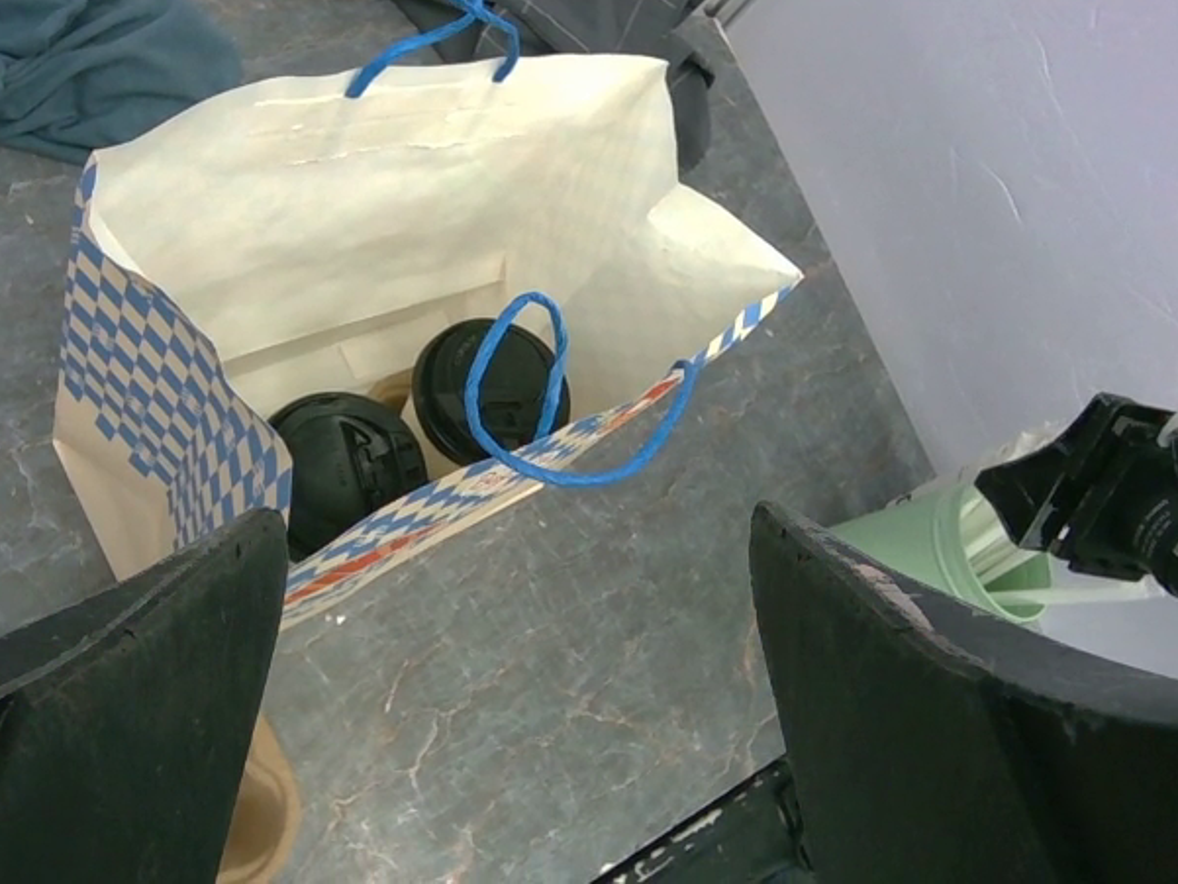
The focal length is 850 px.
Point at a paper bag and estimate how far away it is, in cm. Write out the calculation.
Location: (312, 226)
Edges: (62, 363), (706, 198)
Span in the image = √((706 - 62)² + (363 - 198)²) = 665 px
True span ≈ 29.1 cm
Distance = focal length × true span / span in the image = 850 × 29.1 / 665 = 37.2 cm
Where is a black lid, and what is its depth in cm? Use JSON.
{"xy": [520, 369], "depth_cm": 46.6}
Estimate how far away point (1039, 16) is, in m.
0.737
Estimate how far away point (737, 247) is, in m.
0.395
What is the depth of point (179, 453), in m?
0.325
